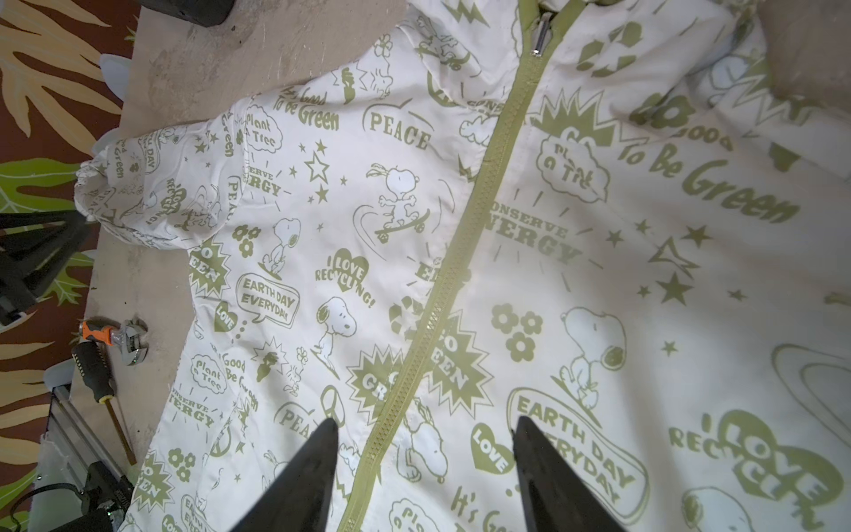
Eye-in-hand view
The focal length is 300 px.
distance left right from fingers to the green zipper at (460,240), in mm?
Right 24 mm
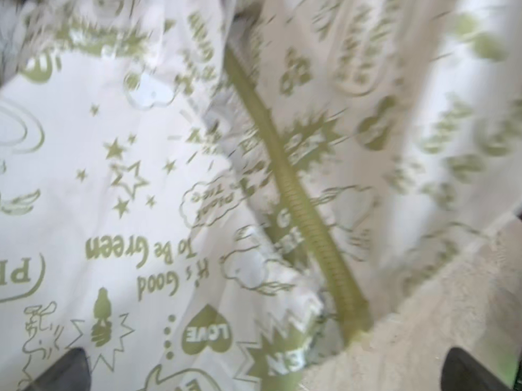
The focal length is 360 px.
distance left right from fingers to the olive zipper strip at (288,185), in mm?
Right 14 mm
